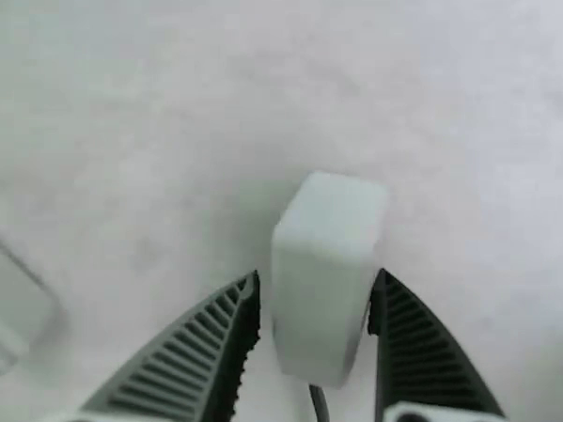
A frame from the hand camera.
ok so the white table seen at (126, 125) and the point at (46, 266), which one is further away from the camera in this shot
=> the point at (46, 266)
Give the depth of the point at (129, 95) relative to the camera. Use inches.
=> around 3.8 inches
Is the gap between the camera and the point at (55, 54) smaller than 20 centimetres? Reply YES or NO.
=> YES
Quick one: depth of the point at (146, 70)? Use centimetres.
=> around 9.4 centimetres
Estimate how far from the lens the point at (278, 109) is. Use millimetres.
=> around 101 millimetres
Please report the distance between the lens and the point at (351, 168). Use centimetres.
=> around 11.0 centimetres
